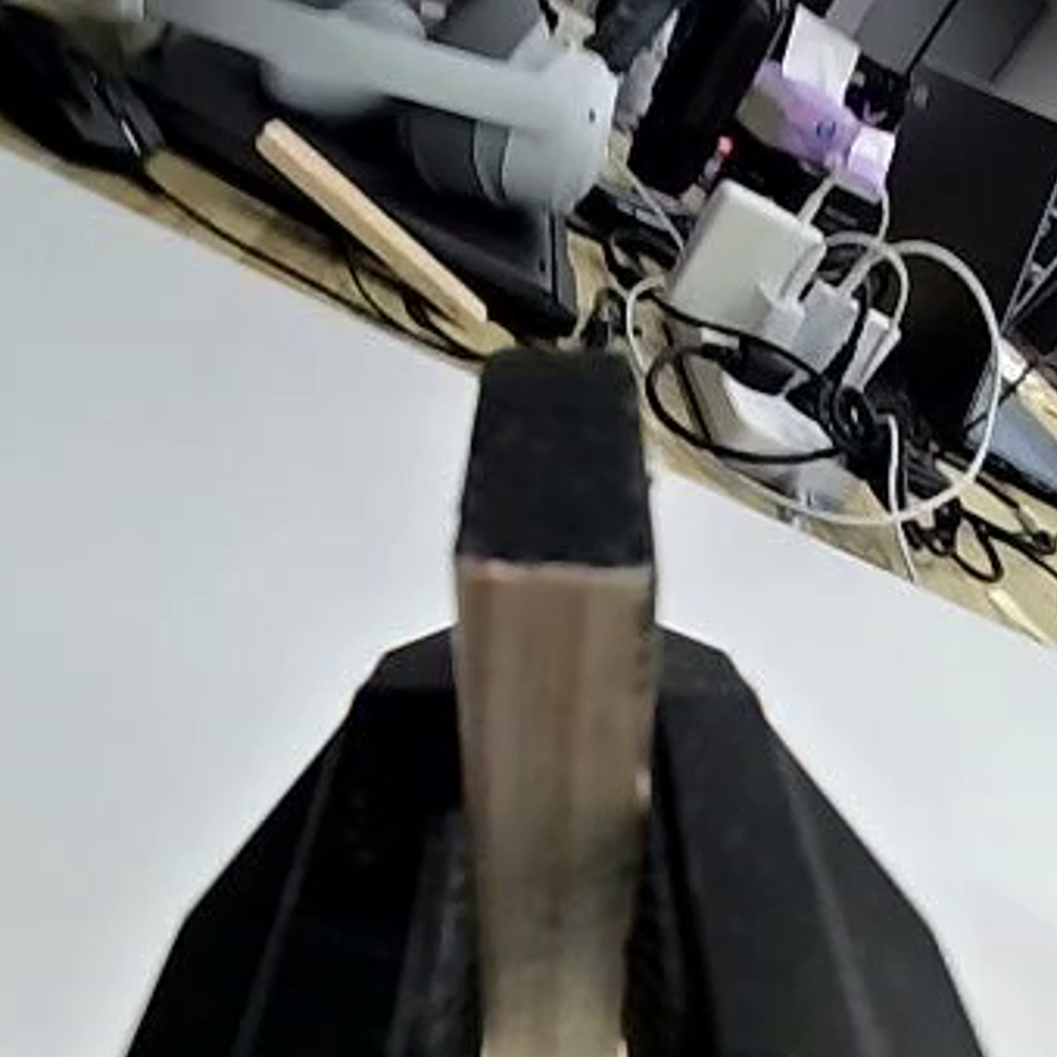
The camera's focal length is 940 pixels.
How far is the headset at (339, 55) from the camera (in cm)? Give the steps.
True size ≈ 28.4 cm
Edges: (84, 2), (612, 113)
Size in pixels = √((612 − 84)² + (113 − 2)²) = 540 px
Depth = focal length × true size ÷ size in pixels = 940 × 28.4 ÷ 540 = 49.4 cm
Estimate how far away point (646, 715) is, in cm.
6.0
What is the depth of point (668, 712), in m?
0.073
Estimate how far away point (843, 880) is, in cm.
6.1
